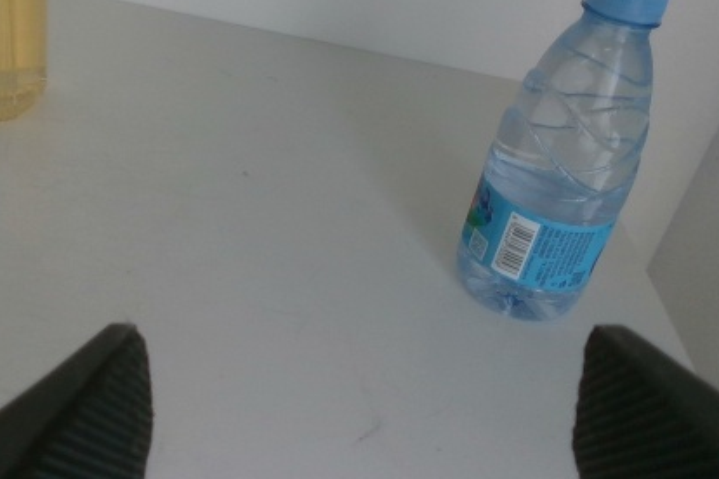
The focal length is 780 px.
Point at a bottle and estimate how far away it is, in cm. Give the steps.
Pixel: (573, 129)
Endpoints: (504, 116), (635, 167)
Span in the image = sqrt((635 - 504)**2 + (167 - 116)**2) = 141 px
Real span ~ 6.2 cm
Distance from the camera = focal length * real span / span in the image = 780 * 6.2 / 141 = 34.3 cm
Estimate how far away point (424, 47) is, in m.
0.65
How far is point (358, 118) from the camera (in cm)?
54.4
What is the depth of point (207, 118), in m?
0.50
